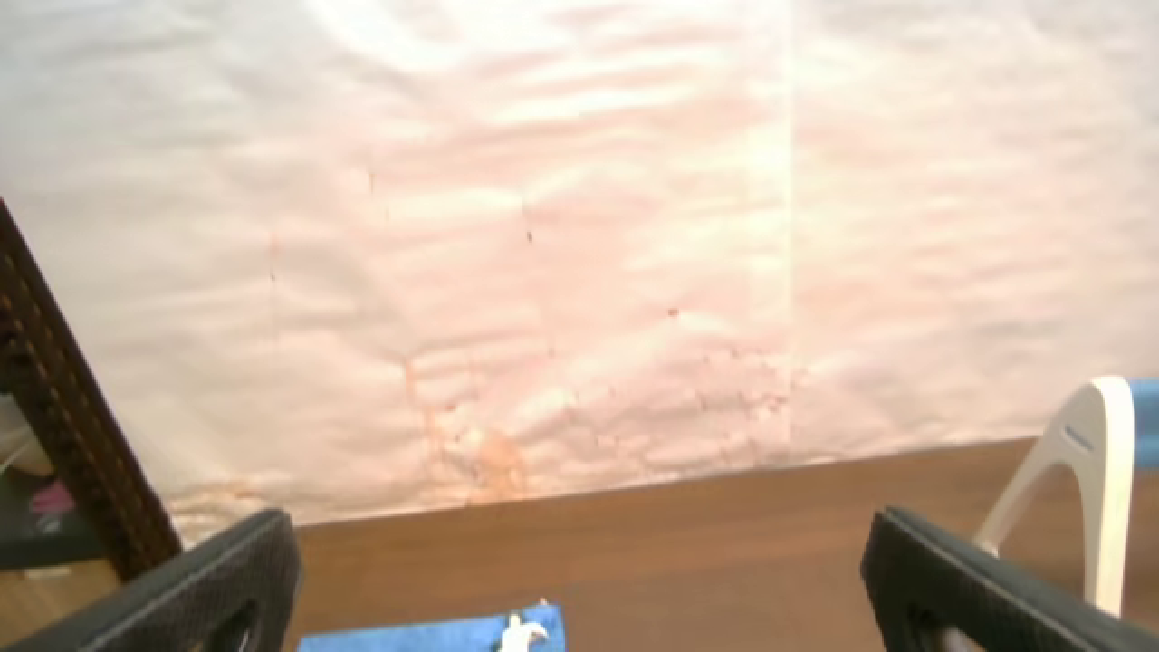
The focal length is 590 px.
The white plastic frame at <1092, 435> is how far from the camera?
46.0 cm

